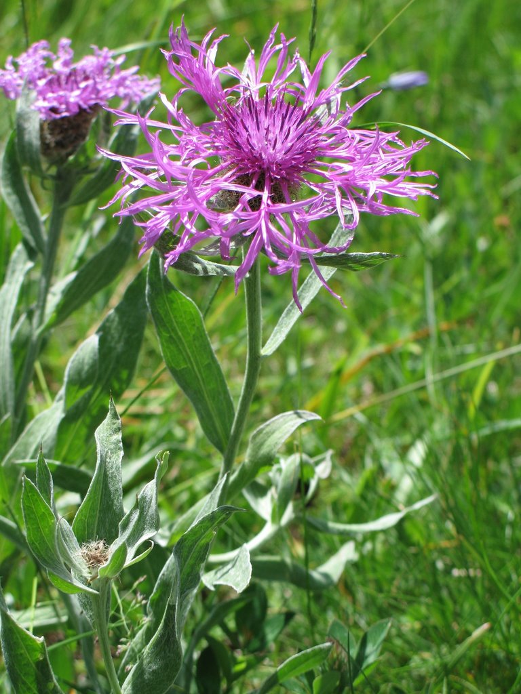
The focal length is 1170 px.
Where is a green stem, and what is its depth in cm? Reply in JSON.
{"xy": [44, 289], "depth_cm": 24.8}
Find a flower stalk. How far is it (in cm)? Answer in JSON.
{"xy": [251, 369], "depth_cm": 21.0}
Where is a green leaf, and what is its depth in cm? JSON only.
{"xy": [89, 384], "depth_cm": 24.1}
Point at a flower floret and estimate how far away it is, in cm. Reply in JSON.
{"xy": [262, 160], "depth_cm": 19.7}
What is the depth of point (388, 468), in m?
0.290
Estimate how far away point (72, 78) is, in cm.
24.8
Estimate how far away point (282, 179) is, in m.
0.199
